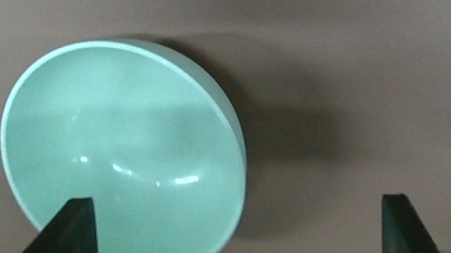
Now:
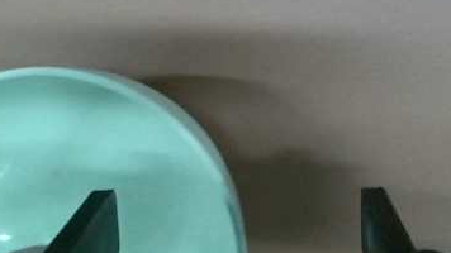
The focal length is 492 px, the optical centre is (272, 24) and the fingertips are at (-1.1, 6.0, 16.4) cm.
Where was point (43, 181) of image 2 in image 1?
[106, 120]
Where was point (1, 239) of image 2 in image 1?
[82, 161]
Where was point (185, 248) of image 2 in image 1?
[212, 161]
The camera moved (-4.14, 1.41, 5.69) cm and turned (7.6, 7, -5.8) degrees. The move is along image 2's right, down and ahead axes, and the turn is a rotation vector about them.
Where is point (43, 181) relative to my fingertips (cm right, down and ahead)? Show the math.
Match in image 1: (106, 120)
Lens distortion: small
Corrected for the turn = (106, 120) rotated by (-7.6, -7, 5.8) degrees = (15, 175)
Parallax in x = 15 − 43 = -28 px
Pixels from centre = 15 − 272 = -257 px
Depth = (focal length × move right − pixels from centre × move ahead) / parallax = (492 × (-4.14) − (-257) × 5.69) / (-28) = (-2036.88 − (-1462.33)) / (-28) = -574.55 / (-28) = 20.5 cm
Right of the camera = (x − centre x) × depth / focal length = (43 − 272) × 20.5 / 492 = -9.5 cm
Down from the camera = (y − centre y) × depth / focal length = (181 − 24) × 20.5 / 492 = 6.5 cm
Offset = (right, down, depth) − fingertips = (-9.5, 6.5, 20.5) − (-1.1, 6.0, 16.4) = (-8.4, 0.5, 4.1) cm
Between the fingers? no
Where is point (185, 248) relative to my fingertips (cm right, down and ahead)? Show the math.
Match in image 1: (212, 161)
Lens distortion: small
Corrected for the turn = (212, 161) rotated by (-7.6, -7, 5.8) degrees = (127, 228)
Parallax in x = 127 − 185 = -58 px
Pixels from centre = 127 − 272 = -145 px
Depth = (focal length × move right − pixels from centre × move ahead) / parallax = (492 × (-4.14) − (-145) × 5.69) / (-58) = (-2036.88 − (-825.05)) / (-58) = -1211.83 / (-58) = 20.9 cm
Right of the camera ≈ -3.8 cm
Down from the camera ≈ 9.7 cm
Offset = (right, down, depth) − fingertips = (-3.8, 9.7, 20.9) − (-1.1, 6.0, 16.4) = (-2.7, 3.7, 4.5) cm
Between the fingers? no
